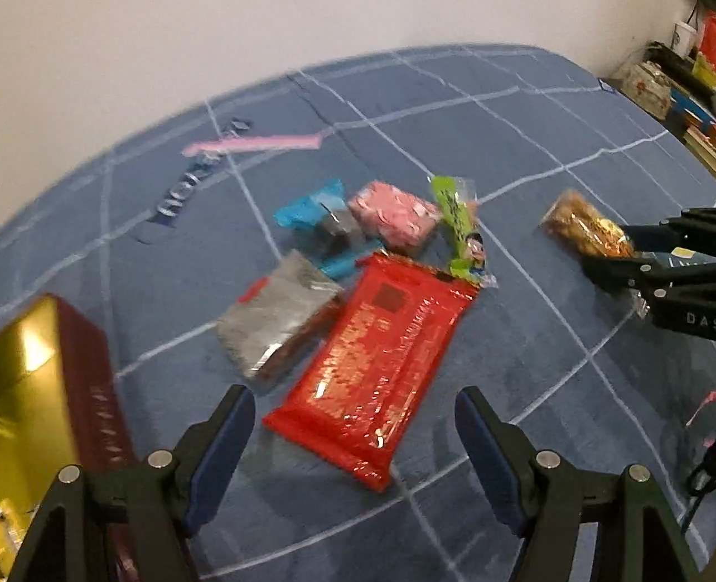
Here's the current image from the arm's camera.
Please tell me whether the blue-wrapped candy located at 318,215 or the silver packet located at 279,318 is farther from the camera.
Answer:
It's the blue-wrapped candy.
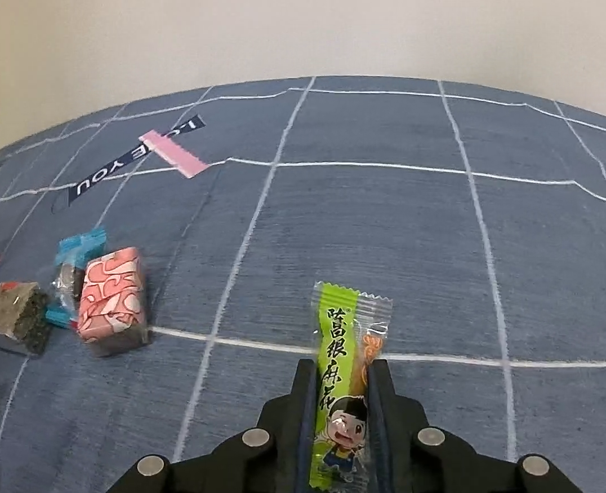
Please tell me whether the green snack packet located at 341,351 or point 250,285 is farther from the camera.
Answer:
It's point 250,285.
